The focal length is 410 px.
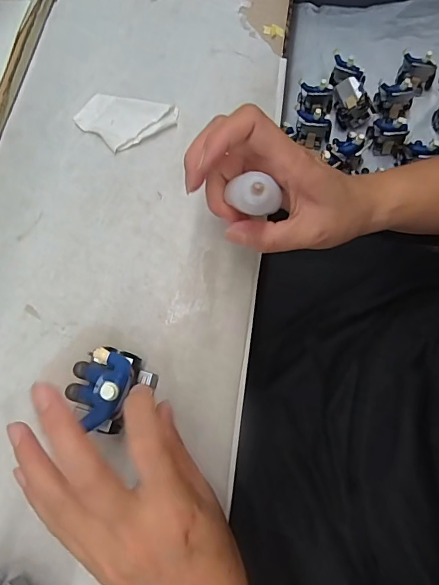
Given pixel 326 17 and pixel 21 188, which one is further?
pixel 326 17

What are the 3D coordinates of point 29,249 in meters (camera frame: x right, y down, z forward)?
(-0.143, -0.033, 0.296)

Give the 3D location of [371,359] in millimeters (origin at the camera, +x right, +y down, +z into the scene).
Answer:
(125, 54, 349)

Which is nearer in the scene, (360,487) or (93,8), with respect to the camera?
(360,487)

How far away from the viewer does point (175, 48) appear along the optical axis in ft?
1.113

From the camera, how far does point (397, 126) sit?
0.534m

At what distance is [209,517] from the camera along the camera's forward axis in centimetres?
20.4

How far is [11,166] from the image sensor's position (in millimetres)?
313

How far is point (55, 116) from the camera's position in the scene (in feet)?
1.072

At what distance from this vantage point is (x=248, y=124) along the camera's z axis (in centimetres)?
20.9

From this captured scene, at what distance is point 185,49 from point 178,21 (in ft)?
0.102

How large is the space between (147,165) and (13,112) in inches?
5.11

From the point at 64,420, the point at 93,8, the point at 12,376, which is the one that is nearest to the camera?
the point at 64,420

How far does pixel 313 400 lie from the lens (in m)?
0.361

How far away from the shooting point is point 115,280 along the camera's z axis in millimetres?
289

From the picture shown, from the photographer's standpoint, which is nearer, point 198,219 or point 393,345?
point 198,219

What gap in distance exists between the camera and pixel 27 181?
1.018 feet

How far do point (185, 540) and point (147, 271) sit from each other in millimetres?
163

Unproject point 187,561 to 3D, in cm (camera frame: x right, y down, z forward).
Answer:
(-1.5, 11.9, 19.3)

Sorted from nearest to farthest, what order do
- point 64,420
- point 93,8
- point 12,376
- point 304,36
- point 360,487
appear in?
1. point 64,420
2. point 12,376
3. point 360,487
4. point 93,8
5. point 304,36

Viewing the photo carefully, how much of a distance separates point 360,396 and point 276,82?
26.5cm

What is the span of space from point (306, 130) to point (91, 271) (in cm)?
40.8

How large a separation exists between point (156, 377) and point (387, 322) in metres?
0.199
